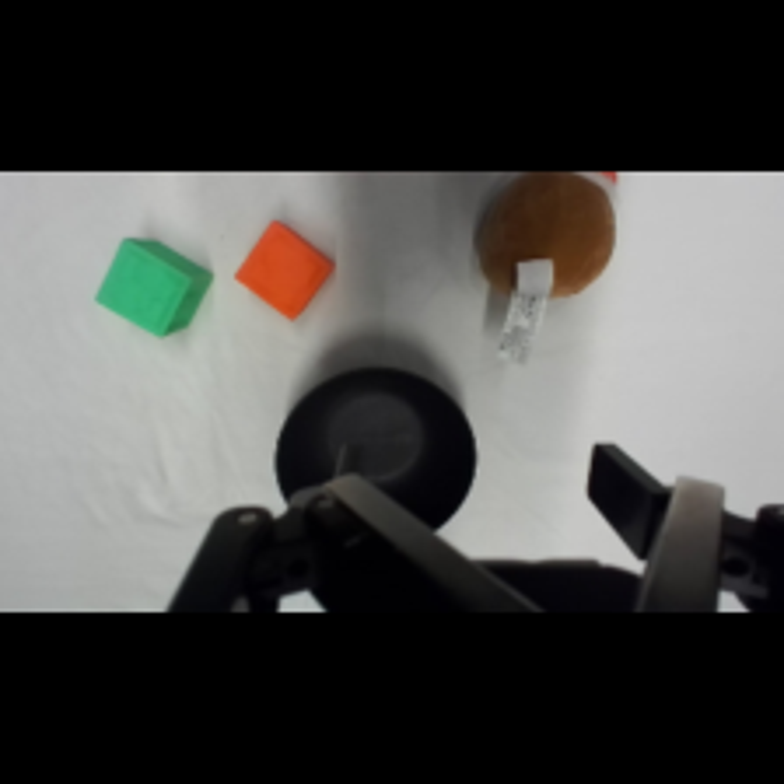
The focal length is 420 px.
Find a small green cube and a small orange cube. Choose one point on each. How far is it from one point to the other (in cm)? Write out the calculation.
Small green cube: pixel (148, 285), depth: about 32.8 cm
Small orange cube: pixel (285, 271), depth: about 33.0 cm
Difference across the image: about 10.6 cm
Depth difference = 33.0 - 32.8 = 0.2 cm
Straight-line distance = sqrt(difference across the image^2 + depth difference^2) = sqrt(10.6^2 + 0.2^2) = 10.6 cm
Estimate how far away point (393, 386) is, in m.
0.398
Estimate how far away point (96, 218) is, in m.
0.357
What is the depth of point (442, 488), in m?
0.413
